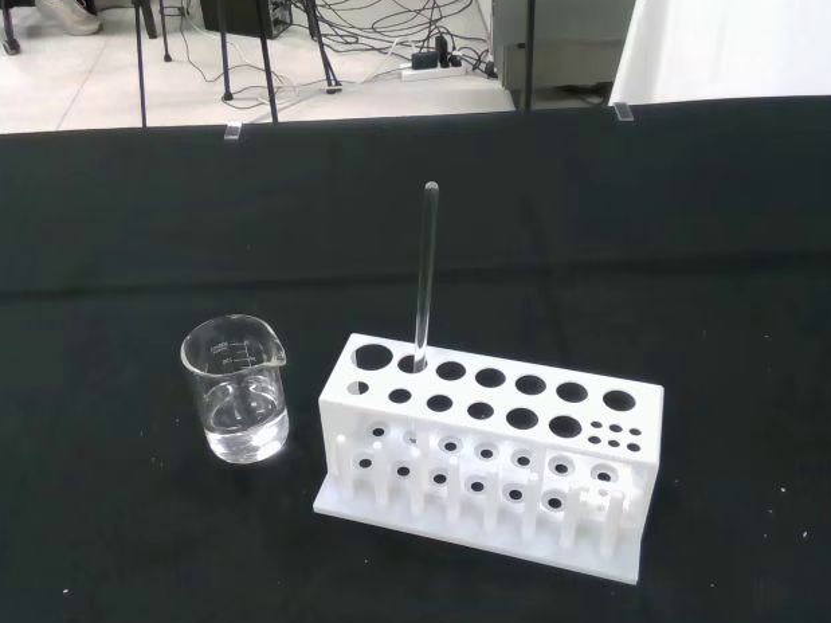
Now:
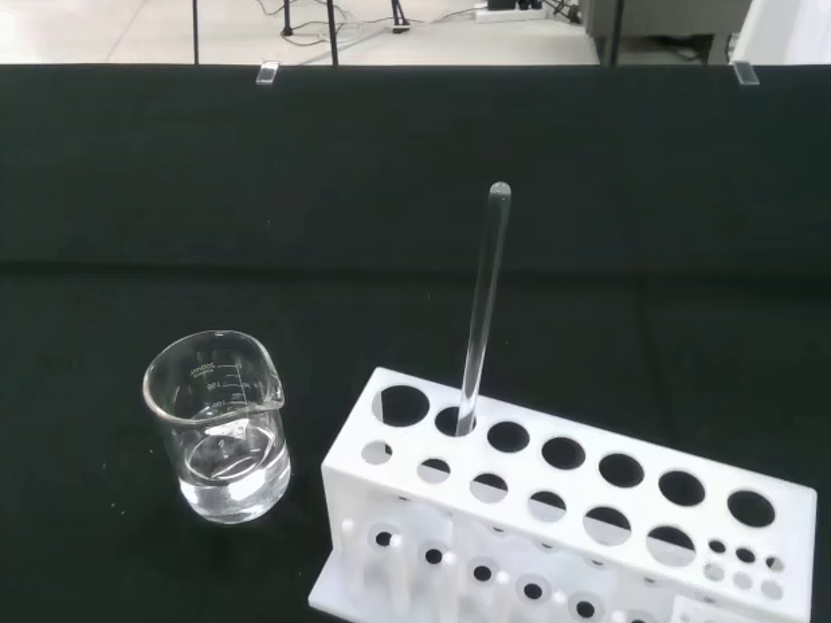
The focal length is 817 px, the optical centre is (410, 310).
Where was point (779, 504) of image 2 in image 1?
[638, 396]
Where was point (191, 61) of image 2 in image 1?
[140, 124]
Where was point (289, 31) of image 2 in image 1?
[229, 96]
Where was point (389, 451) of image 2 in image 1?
[367, 387]
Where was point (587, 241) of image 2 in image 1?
[504, 245]
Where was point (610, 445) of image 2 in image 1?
[522, 370]
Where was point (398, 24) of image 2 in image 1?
[331, 86]
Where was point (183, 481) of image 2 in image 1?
[210, 432]
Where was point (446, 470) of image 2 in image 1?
[408, 395]
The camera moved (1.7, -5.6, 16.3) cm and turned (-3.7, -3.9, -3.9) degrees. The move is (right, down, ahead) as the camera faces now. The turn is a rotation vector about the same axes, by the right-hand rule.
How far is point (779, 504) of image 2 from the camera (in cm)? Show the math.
Same point in image 1: (638, 396)
Lens distortion: small
Without the rotation = (638, 396) rotated by (3.7, 3.9, 3.9) degrees = (693, 362)
Parallax in y = 362 - 504 = -142 px
Pixels from centre = 362 - 310 = 52 px
Depth = (focal length × move down - pixels from centre × move ahead) / parallax = (817 × (-5.6) - 52 × 16.3) / (-142) = (-4575.2 - 847.6) / (-142) = -5422.8 / (-142) = 38.2 cm
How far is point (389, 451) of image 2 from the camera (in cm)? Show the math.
Same point in image 1: (367, 387)
Lens distortion: small
Without the rotation = (367, 387) rotated by (3.7, 3.9, 3.9) degrees = (419, 333)
Parallax in y = 333 - 451 = -118 px
Pixels from centre = 333 - 310 = 23 px
Depth = (focal length × move down - pixels from centre × move ahead) / parallax = (817 × (-5.6) - 23 × 16.3) / (-118) = (-4575.2 - 374.9) / (-118) = -4950.1 / (-118) = 42.0 cm
